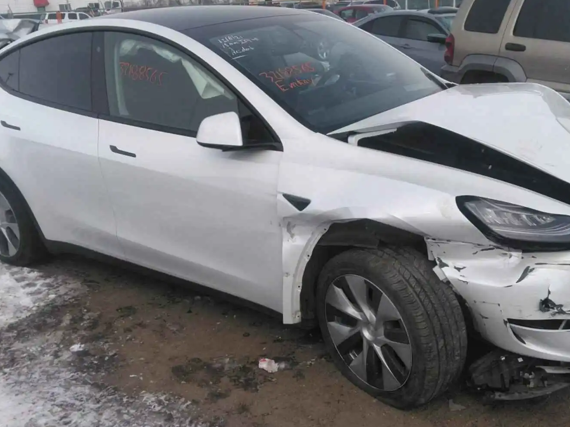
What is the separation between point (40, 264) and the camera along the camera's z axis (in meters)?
4.38

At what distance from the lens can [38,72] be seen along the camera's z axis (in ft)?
12.5

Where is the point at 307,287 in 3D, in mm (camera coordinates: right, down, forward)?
(106, 343, 2773)

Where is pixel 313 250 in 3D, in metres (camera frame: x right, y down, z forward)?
(0.13, 0.17, 2.69)

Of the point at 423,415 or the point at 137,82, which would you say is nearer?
the point at 423,415

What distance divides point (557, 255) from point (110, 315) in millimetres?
2589

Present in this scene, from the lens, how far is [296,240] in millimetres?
2691

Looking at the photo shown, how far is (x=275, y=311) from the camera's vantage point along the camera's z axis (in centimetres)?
296

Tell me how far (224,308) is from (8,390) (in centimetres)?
123

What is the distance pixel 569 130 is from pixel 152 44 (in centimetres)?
213

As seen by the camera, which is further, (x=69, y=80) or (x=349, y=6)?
(x=349, y=6)

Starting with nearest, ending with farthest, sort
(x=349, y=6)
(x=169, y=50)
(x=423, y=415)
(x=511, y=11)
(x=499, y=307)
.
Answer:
(x=499, y=307) < (x=423, y=415) < (x=169, y=50) < (x=511, y=11) < (x=349, y=6)

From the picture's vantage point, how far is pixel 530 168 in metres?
2.36

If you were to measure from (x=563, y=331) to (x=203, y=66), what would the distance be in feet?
6.60

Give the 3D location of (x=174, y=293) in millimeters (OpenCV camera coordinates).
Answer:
(-710, 517, 3901)

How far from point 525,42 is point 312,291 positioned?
181 inches

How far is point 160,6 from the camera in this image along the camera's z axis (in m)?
4.19

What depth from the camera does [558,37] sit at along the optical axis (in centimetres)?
594

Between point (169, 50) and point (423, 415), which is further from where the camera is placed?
point (169, 50)

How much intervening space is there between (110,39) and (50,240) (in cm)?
137

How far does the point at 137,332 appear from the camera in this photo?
137 inches

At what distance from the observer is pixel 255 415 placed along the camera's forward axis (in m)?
2.72

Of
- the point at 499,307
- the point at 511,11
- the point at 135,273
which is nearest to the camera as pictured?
the point at 499,307
